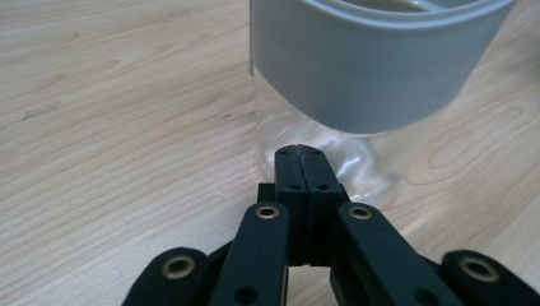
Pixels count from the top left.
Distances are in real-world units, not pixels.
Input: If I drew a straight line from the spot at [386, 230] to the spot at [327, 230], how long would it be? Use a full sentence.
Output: distance from the spot at [386, 230] to the spot at [327, 230] is roughly 2.0 centimetres
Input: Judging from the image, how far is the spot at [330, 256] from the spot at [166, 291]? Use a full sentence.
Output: Between the spot at [330, 256] and the spot at [166, 291], the distance is 4.9 centimetres.
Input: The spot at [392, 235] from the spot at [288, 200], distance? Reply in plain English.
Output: Straight-line distance, the spot at [392, 235] to the spot at [288, 200]: 3.0 centimetres.
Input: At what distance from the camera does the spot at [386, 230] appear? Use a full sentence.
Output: The estimated depth of the spot at [386, 230] from the camera is 6.6 centimetres.
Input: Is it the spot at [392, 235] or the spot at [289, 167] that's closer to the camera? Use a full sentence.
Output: The spot at [392, 235] and the spot at [289, 167] differ in depth, and the closer of them is the spot at [392, 235].
